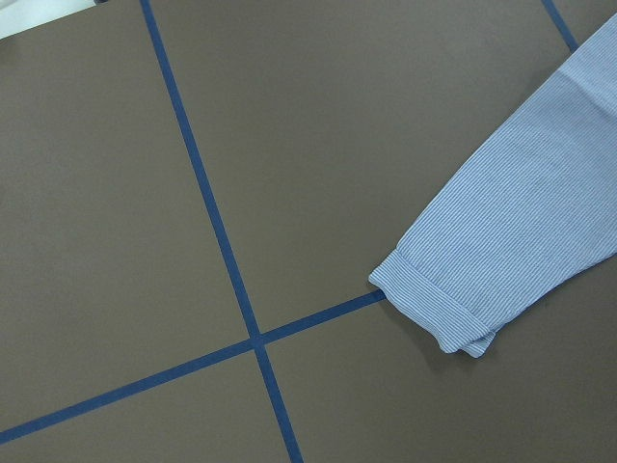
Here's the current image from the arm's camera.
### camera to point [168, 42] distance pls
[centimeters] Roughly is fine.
47cm

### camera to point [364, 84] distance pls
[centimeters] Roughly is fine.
46cm

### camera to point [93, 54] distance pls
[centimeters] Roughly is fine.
47cm

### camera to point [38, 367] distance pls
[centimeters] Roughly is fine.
41cm

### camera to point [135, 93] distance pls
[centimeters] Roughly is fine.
46cm

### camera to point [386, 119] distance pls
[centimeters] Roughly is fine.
45cm

